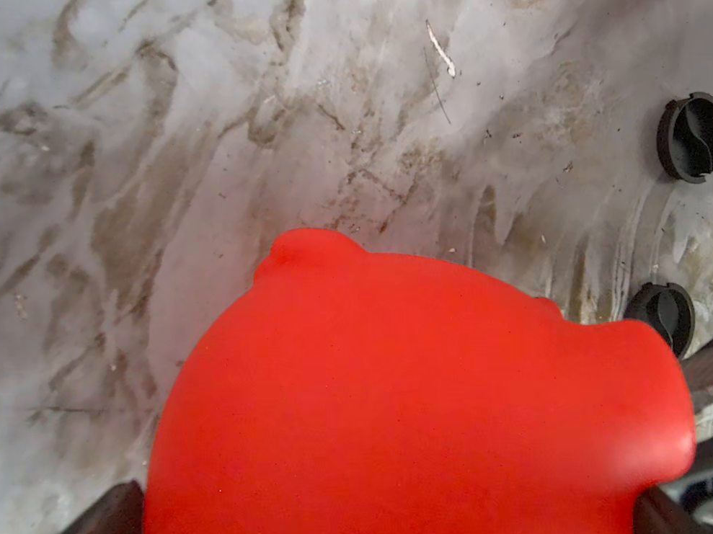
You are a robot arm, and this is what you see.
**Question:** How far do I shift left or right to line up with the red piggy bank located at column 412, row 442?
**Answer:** Right 0.004 m

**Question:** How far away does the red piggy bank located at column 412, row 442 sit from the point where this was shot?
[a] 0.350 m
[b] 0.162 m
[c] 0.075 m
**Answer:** [c] 0.075 m

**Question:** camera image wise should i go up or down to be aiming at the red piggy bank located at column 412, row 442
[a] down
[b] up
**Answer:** [b] up

